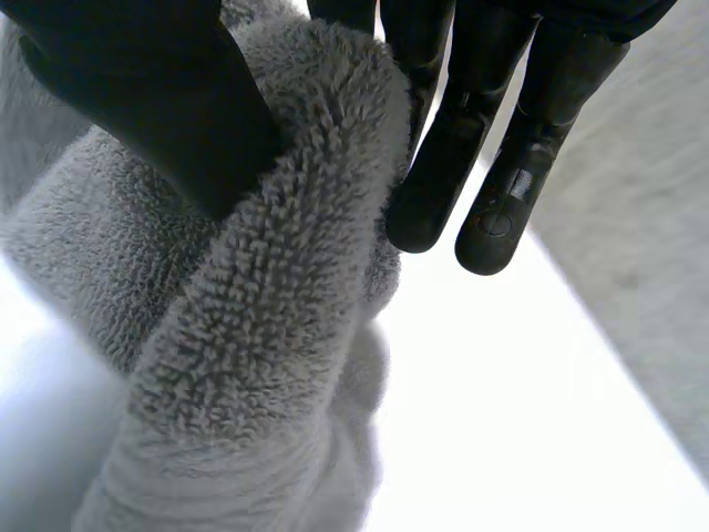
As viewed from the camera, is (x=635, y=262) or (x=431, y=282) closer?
(x=431, y=282)

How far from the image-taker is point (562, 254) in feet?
2.13

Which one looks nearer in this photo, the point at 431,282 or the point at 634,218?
the point at 431,282

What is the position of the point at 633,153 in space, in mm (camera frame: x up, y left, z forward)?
(147, -382, 586)

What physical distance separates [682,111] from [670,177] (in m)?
0.08

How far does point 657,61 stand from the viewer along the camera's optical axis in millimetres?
563

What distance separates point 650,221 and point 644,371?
20.4 centimetres

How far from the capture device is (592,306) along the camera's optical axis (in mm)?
625

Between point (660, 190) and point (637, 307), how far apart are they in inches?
6.25

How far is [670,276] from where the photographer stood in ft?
1.85

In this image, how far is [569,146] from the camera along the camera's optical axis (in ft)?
2.09

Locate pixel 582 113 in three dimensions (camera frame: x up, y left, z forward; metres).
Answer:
(0.215, -0.334, 0.624)

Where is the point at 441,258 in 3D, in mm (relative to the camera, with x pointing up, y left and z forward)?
(4, -91, 439)

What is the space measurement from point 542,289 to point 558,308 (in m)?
0.03

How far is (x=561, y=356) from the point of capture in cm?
49.6

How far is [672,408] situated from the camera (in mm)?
566

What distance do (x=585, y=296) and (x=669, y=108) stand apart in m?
0.27

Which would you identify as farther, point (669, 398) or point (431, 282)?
point (669, 398)

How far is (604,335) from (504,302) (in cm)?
24.1

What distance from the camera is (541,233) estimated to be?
0.67 m

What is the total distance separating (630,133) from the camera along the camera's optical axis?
1.922 ft
